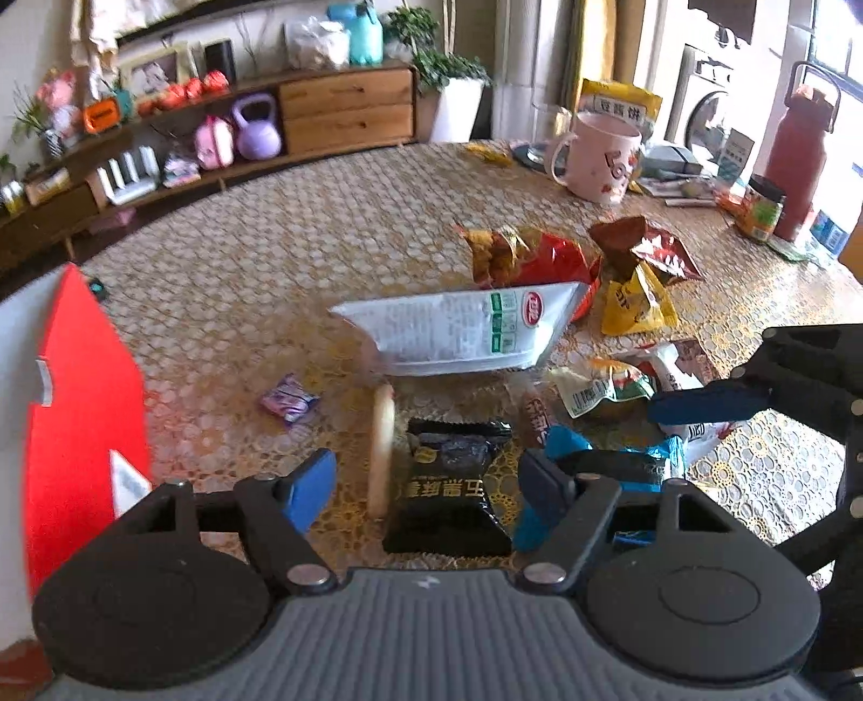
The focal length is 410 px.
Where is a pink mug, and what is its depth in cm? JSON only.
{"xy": [599, 157], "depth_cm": 38.2}
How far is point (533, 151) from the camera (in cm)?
49.7
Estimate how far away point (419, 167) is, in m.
0.472
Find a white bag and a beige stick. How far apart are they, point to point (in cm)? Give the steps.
White bag: at (459, 329), depth ~ 19.9 cm
Beige stick: at (381, 448), depth ~ 21.0 cm
Difference in the image plane ~ 7.4 cm
Depth difference = 21.0 - 19.9 = 1.1 cm
Straight-line distance = sqrt(difference in the image plane**2 + depth difference**2) = sqrt(7.4**2 + 1.1**2) = 7.5 cm
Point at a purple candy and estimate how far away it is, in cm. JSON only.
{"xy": [289, 399], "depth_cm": 22.7}
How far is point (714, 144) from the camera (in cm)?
153.8
